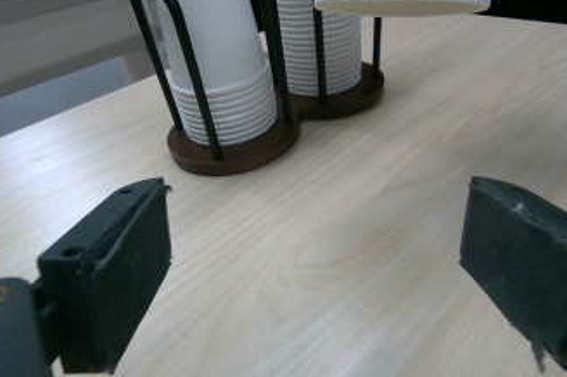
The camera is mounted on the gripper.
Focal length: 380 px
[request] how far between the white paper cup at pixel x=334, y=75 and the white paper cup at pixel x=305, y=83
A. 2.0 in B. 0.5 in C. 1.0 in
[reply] C
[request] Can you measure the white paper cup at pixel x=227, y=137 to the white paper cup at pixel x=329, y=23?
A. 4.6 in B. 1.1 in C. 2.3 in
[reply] A
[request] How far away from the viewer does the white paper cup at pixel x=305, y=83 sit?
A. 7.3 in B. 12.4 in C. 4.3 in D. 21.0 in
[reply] B
